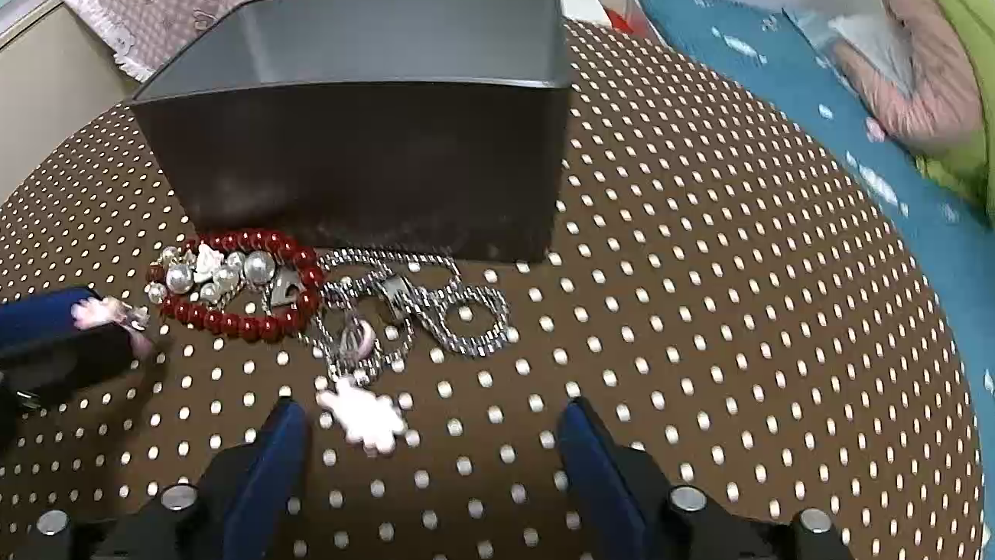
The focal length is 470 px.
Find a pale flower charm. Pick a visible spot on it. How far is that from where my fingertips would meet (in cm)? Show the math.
Where the fingertips would meet: at (435, 416), depth ≈ 12.9 cm
Pale flower charm: at (370, 421), depth ≈ 12.8 cm
Ahead = object depth - fingertip depth = 12.8 - 12.9 = -0.1 cm
Right of the fingertips ≈ -1.8 cm
Down from the fingertips ≈ 0.1 cm
Distance = √(ahead² + right² + down²) = √((-0.1)² + (-1.8)² + 0.1²) = 1.8 cm
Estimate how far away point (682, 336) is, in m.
0.137
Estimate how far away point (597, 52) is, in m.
0.257
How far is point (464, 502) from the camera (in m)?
0.113
